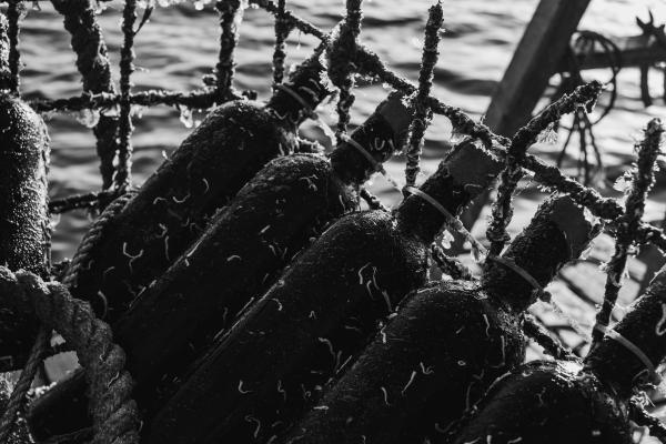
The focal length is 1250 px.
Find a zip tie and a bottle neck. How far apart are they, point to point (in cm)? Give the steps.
Zip tie: pixel (450, 220), depth ≈ 74.3 cm
Bottle neck: pixel (538, 253), depth ≈ 70.2 cm
Difference across the image ≈ 5.0 cm
Depth difference = 74.3 − 70.2 = 4.1 cm
Straight-line distance = √(difference across the image² + depth difference²) = √(5.0² + 4.1²) = 6.5 cm
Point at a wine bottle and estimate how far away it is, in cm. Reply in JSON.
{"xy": [233, 260], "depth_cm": 76.3}
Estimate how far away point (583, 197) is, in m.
0.712
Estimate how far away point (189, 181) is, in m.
0.814
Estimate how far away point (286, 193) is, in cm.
77.6
